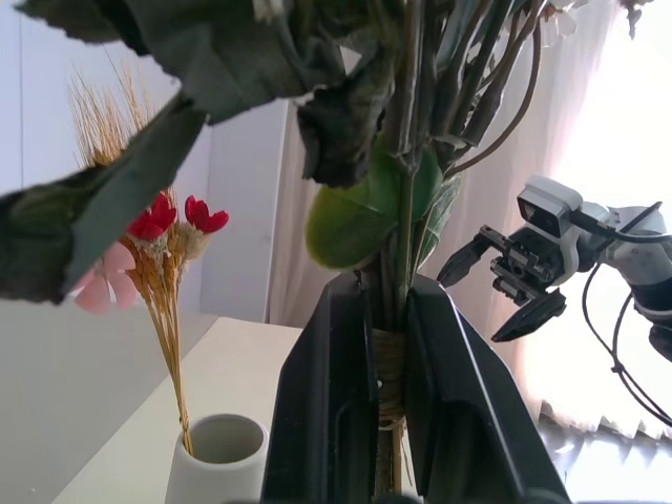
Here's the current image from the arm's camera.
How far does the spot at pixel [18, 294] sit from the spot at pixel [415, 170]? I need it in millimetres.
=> They're about 75 mm apart.
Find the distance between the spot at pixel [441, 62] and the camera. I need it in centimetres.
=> 7.2 cm or so.
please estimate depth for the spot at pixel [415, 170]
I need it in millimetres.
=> I'd say 75 mm.
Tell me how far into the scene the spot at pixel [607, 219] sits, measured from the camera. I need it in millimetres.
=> It's about 349 mm away.
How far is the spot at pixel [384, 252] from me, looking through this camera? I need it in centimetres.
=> The camera is 8.1 cm from the spot at pixel [384, 252].
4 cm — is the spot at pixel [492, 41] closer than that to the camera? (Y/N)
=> N
